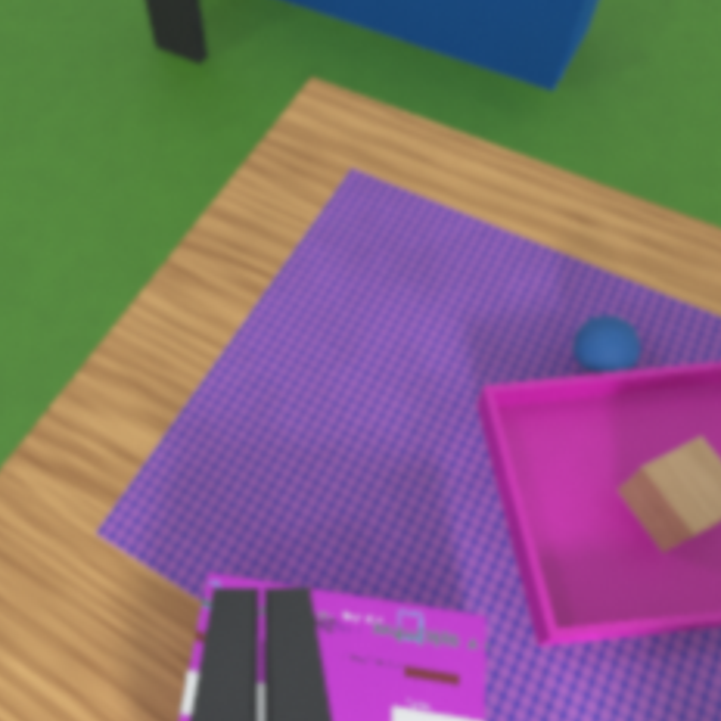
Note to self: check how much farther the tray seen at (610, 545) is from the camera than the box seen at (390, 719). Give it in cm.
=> 10.3
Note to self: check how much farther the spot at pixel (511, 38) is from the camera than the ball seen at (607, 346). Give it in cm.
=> 132.8
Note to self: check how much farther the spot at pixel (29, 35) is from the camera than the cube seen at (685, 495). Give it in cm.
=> 147.9
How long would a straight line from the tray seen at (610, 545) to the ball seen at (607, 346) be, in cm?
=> 12.6
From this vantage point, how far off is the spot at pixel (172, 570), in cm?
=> 47.6
